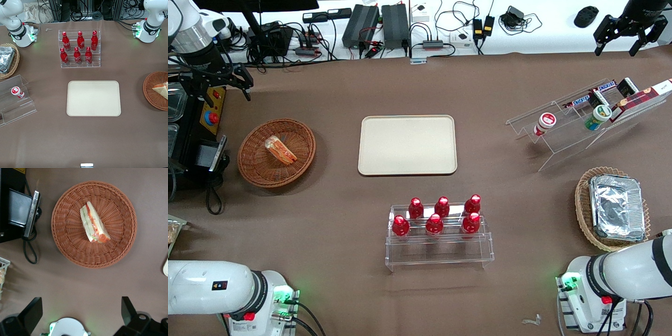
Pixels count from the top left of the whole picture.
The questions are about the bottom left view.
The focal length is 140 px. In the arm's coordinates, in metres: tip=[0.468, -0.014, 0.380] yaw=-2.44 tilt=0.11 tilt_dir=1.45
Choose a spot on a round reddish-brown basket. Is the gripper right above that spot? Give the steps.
Round reddish-brown basket: pixel (116, 237)
Spot straight below the gripper: (103, 244)
Offset right in the picture ~ 0.049 m
Offset up in the picture ~ 0.027 m
Picture right, in the arm's axes = (cos(yaw), sin(yaw)) = (cos(-2.44), sin(-2.44)) = (-0.764, -0.645)
Picture up, in the arm's axes = (-sin(yaw), cos(yaw)) = (0.645, -0.764)
Move = offset right * picture right + offset up * picture up = 0.049 * (-0.764, -0.645) + 0.027 * (0.645, -0.764) = (-0.020, -0.052) m
Target = tip + move = (0.468, -0.014) + (-0.020, -0.052) = (0.448, -0.066) m
Length of the move = sqrt((-0.020)**2 + (-0.052)**2) = 0.056 m
Lined up (within 0.02 m)? 0.056 >= 0.02, so no
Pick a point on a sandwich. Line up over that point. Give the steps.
Sandwich: pixel (93, 223)
Spot straight below the gripper: (103, 244)
Offset right in the picture ~ -0.025 m
Offset up in the picture ~ 0.081 m
Picture right, in the arm's axes = (cos(yaw), sin(yaw)) = (cos(-2.44), sin(-2.44)) = (-0.764, -0.645)
Picture up, in the arm's axes = (-sin(yaw), cos(yaw)) = (0.645, -0.764)
Move = offset right * picture right + offset up * picture up = -0.025 * (-0.764, -0.645) + 0.081 * (0.645, -0.764) = (0.071, -0.046) m
Target = tip + move = (0.468, -0.014) + (0.071, -0.046) = (0.539, -0.060) m
Length of the move = sqrt(0.071**2 + (-0.046)**2) = 0.085 m
Lined up to begin with (within 0.02 m)? 0.085 >= 0.02, so no
